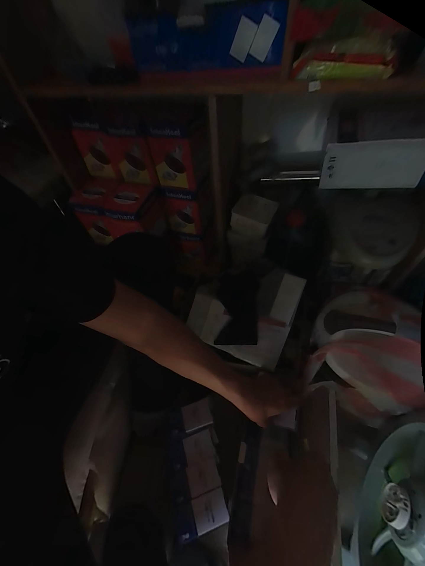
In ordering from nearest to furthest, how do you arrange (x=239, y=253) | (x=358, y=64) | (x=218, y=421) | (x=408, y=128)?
1. (x=358, y=64)
2. (x=408, y=128)
3. (x=218, y=421)
4. (x=239, y=253)

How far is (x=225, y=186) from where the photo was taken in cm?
63.3

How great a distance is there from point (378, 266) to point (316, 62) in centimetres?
39.2

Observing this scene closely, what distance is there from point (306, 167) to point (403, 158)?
0.218m

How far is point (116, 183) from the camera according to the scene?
27.53 inches

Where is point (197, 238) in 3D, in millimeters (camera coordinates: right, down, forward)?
(-52, -155, 787)

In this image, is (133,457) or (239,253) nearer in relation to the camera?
(133,457)

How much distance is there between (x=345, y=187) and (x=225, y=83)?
1.044 feet

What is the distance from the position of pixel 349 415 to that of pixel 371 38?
0.757m

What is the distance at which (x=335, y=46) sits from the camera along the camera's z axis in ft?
1.052

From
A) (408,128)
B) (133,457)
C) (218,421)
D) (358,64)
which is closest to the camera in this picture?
(358,64)

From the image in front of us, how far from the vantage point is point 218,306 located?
57.4 centimetres

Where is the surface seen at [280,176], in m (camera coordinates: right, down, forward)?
(0.186, -0.294, 0.618)

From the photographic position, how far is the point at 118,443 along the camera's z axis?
52.8 centimetres

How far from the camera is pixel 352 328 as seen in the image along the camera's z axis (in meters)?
0.519

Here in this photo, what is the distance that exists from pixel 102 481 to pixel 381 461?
621mm

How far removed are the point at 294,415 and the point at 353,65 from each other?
63.0cm

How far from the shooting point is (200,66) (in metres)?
0.419

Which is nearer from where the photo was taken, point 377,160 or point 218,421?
point 377,160

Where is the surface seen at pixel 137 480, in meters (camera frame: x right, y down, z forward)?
(-0.167, 0.439, 0.500)

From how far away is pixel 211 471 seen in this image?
510 mm

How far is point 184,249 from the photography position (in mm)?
848

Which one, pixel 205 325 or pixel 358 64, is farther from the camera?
pixel 205 325
